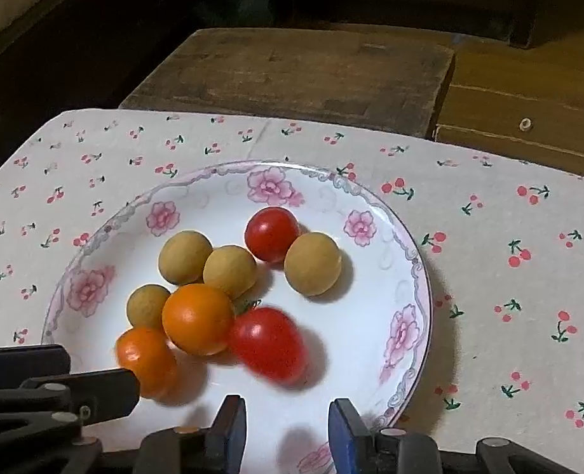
the tomato at (267, 344) depth	192mm.
the surface at (88, 105) camera range	541mm.
range to the surface at (361, 292)	224mm.
which nearer the surface at (231, 212) vs the surface at (37, 195)	The surface at (231, 212).
3D distance between the tomato at (267, 344) and the surface at (361, 292)	57mm.
camera range to the surface at (387, 390)	175mm.
